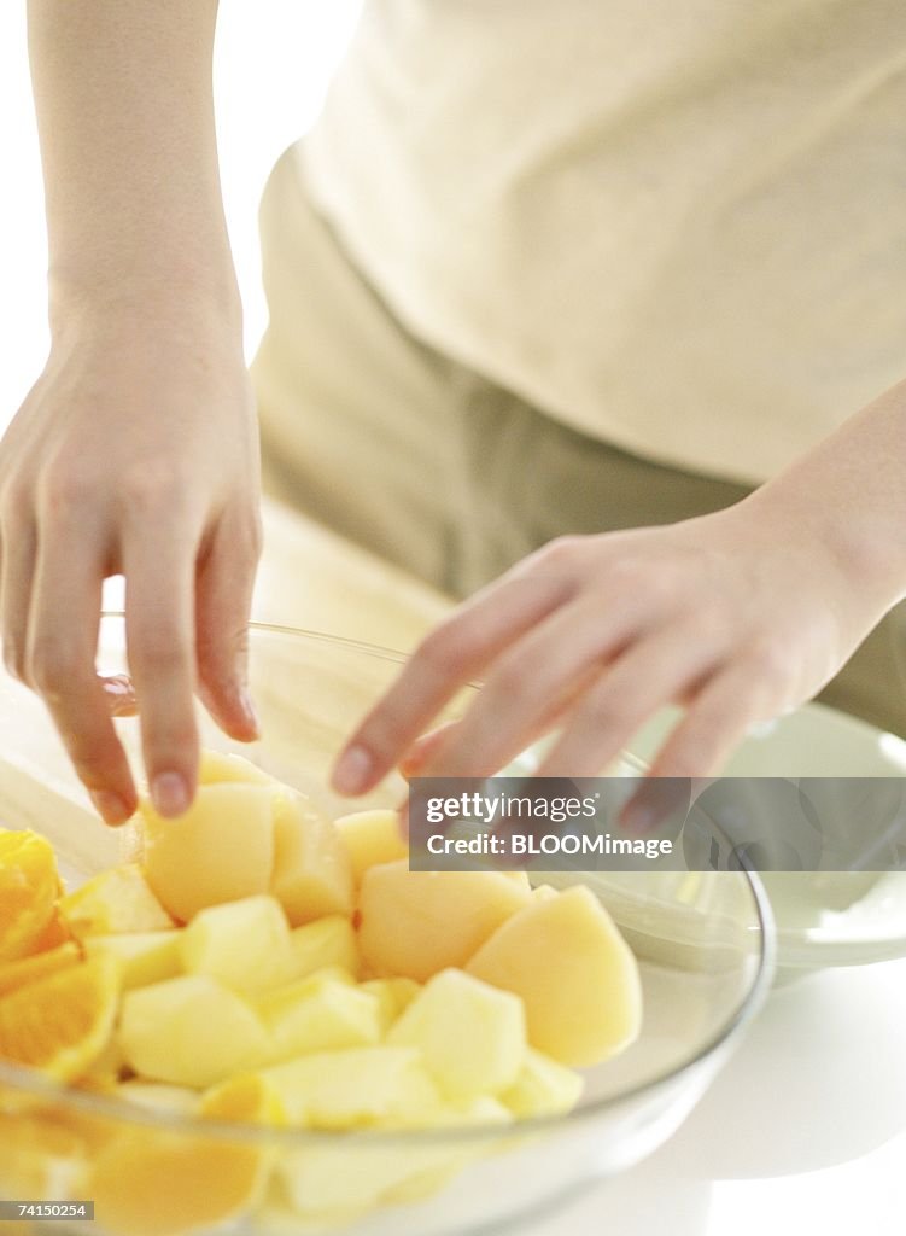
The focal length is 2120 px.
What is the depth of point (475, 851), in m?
0.542
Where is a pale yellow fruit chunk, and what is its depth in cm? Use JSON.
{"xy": [567, 977], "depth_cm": 49.9}
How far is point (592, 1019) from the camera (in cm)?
49.8
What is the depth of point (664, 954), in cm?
54.6
